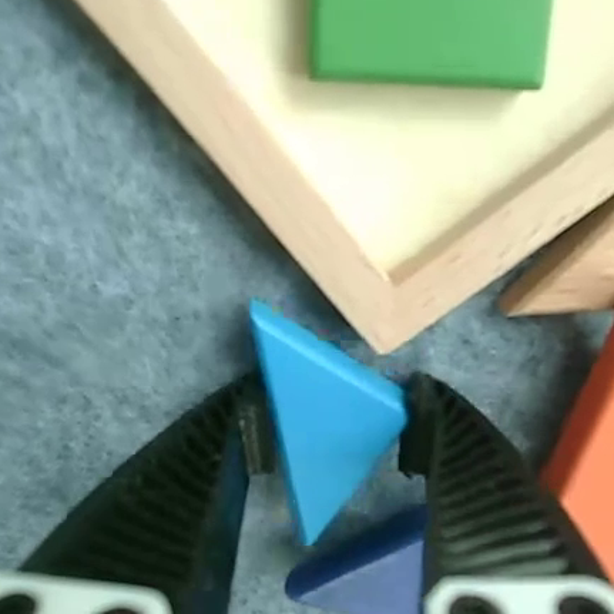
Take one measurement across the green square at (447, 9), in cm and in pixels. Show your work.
True size ≈ 3.5 cm
Endpoints: (311, 9), (550, 9)
Apparent size = 550 − 311 = 239 px
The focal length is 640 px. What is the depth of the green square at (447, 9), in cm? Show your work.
Distance from the camera = focal length × true size ÷ apparent size = 640 × 3.5 ÷ 239 = 9.4 cm
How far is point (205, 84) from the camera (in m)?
0.098
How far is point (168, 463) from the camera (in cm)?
9.6
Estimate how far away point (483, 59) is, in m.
0.095
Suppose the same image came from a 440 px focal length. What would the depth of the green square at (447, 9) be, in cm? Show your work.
Distance from the camera = focal length × true size ÷ apparent size = 440 × 3.5 ÷ 239 = 6.4 cm
